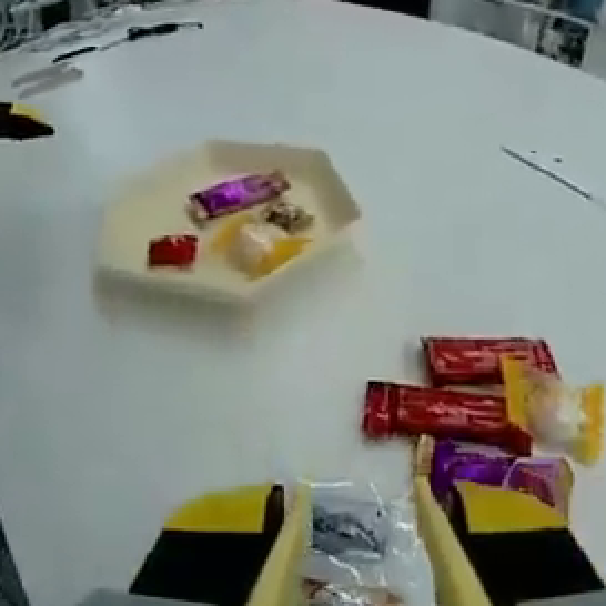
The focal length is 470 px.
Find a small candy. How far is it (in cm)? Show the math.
Position in the image: (251, 189)
Opposite edges: (187, 210), (285, 179)
Span in pixels = sqrt((285 - 187)^2 + (210 - 179)^2) = 103 px
Actual span: about 8.9 cm
Distance from the camera = focal length * actual span / span in pixels = 470 * 8.9 / 103 = 40.6 cm
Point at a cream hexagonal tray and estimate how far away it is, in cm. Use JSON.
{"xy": [147, 211], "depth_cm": 37.8}
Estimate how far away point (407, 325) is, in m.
0.308
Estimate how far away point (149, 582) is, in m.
0.062
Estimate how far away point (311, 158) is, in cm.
41.6
